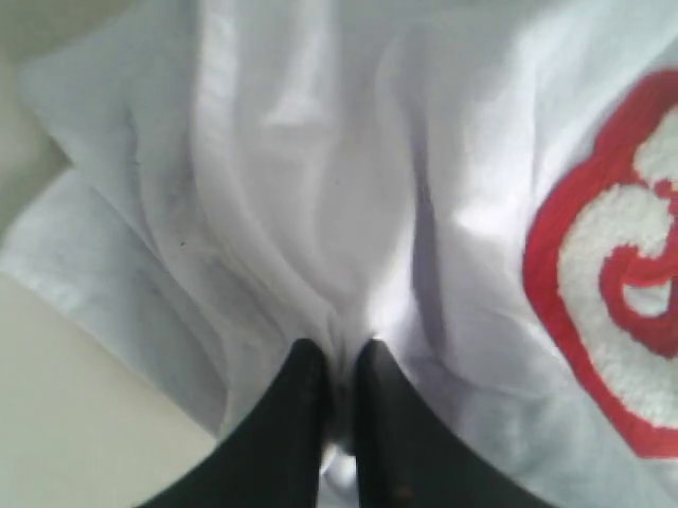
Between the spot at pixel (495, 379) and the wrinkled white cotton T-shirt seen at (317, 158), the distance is 8 centimetres.
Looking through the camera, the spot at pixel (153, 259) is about 15 centimetres away.
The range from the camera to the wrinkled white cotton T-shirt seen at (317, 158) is 14 centimetres.
